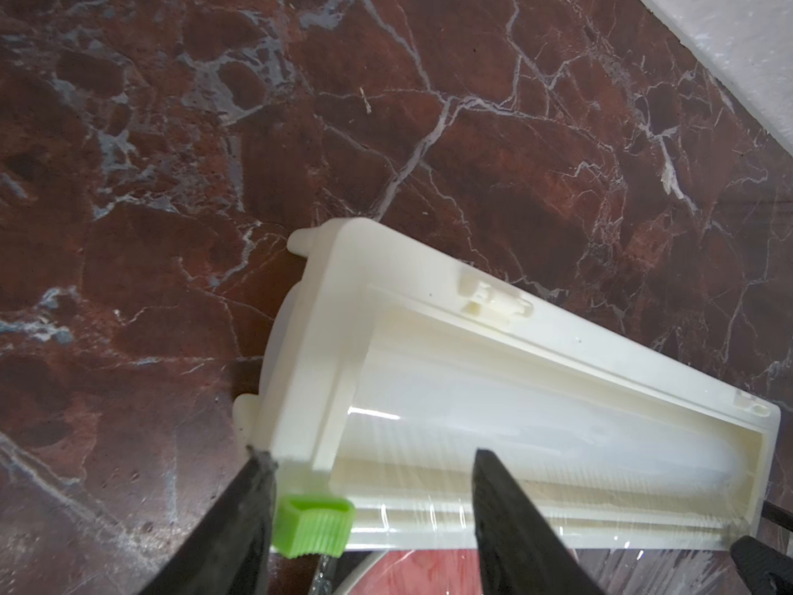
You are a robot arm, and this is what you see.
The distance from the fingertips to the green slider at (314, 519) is 0.02 meters.
